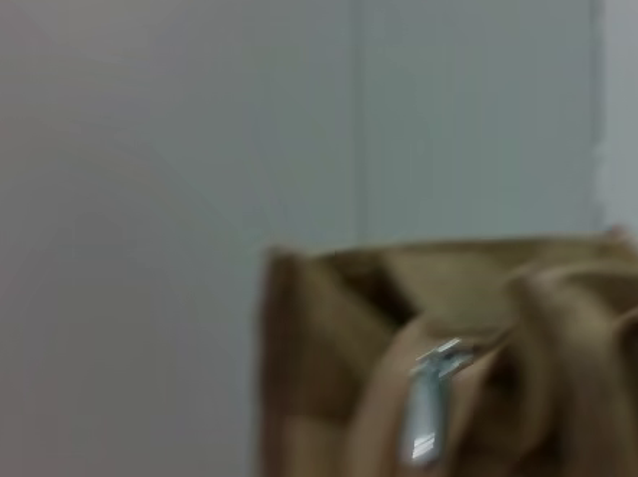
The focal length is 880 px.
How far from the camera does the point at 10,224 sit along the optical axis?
1.544 ft

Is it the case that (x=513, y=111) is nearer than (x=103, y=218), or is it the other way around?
(x=103, y=218)

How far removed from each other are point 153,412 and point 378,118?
0.955ft

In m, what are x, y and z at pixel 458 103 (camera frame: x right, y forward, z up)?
(0.124, 0.781, 0.121)

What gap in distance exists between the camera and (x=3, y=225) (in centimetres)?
46.7

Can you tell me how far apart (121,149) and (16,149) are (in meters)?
0.066

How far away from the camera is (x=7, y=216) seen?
1.538 feet

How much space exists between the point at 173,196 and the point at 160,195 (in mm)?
10

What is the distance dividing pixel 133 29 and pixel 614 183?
65.2cm

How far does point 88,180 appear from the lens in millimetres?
503

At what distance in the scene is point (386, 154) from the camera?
70.6 cm

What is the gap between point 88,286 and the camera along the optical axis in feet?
1.671

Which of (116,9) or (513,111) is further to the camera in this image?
(513,111)

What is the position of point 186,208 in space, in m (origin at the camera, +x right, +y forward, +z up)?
(-0.084, 0.557, 0.019)

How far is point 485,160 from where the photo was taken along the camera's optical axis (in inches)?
32.35

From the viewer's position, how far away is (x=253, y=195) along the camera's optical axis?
1.965 feet

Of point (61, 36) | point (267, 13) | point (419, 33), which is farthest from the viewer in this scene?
point (419, 33)

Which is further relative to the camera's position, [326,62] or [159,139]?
[326,62]

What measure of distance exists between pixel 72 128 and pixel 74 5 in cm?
6.9

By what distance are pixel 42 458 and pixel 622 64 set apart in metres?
0.756

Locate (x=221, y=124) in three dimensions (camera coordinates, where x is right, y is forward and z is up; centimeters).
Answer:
(-6.4, 57.3, 7.5)

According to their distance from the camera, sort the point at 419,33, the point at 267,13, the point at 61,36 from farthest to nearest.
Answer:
the point at 419,33 → the point at 267,13 → the point at 61,36

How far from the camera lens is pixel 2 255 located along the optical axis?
469 millimetres
